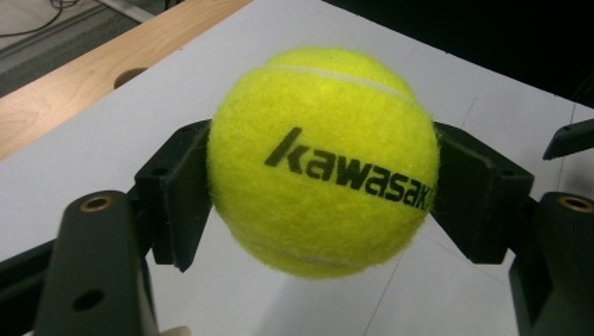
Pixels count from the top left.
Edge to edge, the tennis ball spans 6.8cm.
